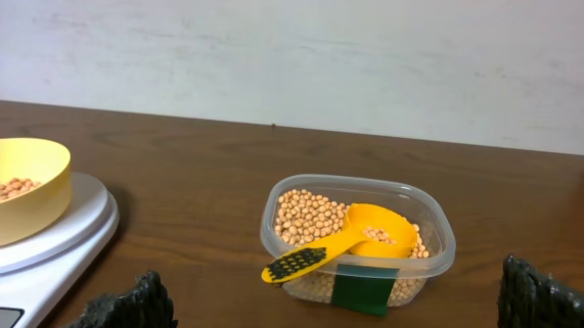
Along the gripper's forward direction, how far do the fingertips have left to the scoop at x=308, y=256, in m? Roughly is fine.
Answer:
0.11
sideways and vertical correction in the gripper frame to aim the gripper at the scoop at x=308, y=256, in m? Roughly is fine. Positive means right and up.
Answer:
[-0.01, -0.07]
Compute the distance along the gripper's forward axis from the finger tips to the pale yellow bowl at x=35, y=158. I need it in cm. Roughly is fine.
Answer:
22
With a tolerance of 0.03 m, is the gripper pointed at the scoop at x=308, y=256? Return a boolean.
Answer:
False
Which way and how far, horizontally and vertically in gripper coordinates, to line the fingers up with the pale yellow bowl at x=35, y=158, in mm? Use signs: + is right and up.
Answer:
[-274, -38]
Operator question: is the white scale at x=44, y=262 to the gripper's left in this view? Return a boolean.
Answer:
True
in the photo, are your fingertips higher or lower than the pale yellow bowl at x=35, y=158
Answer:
Lower
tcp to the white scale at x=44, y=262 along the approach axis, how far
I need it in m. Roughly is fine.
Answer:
0.14
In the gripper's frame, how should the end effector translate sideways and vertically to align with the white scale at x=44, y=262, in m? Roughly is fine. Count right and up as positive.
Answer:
[-0.23, -0.10]
